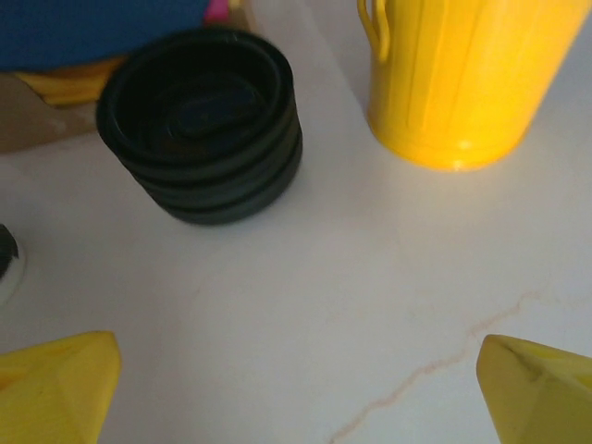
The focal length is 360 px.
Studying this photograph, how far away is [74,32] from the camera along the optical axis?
20.6 centimetres

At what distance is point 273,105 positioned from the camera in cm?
15.6

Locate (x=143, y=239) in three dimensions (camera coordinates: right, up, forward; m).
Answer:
(-0.085, -0.010, 0.204)

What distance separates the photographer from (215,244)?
19.4 cm

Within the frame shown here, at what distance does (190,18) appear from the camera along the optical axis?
202 millimetres

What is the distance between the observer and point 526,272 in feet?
0.532

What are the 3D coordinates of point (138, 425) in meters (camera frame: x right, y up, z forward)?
(-0.066, -0.087, 0.153)

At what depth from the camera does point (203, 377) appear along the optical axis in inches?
6.28

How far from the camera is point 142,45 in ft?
0.656

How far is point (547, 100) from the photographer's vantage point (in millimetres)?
213

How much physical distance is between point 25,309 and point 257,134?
0.158 meters

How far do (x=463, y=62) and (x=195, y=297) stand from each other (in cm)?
15.9

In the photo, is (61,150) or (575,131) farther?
(61,150)

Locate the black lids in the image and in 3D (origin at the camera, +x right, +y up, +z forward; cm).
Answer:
(199,125), at (-4.6, 4.7, 17.5)

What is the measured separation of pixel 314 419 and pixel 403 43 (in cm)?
15.6

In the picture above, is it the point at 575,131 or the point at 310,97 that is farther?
the point at 310,97

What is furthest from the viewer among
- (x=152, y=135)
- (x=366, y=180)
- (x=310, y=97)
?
(x=310, y=97)

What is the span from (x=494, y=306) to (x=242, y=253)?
0.120 meters
